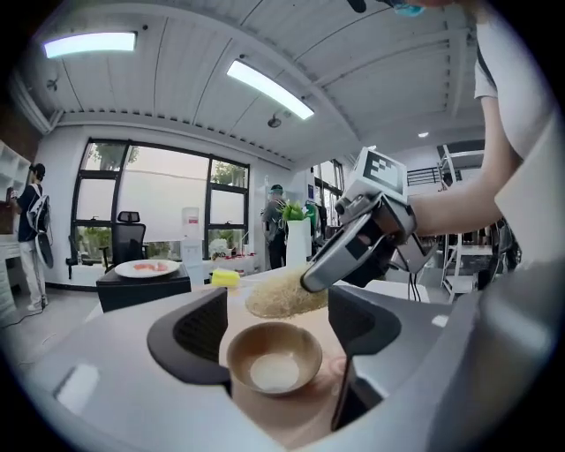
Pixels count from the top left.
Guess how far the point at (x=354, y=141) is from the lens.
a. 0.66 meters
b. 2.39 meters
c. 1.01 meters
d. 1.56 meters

b. 2.39 meters

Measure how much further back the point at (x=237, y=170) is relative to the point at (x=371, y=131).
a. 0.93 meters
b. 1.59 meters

a. 0.93 meters

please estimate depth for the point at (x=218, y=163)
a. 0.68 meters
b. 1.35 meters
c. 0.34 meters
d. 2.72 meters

d. 2.72 meters

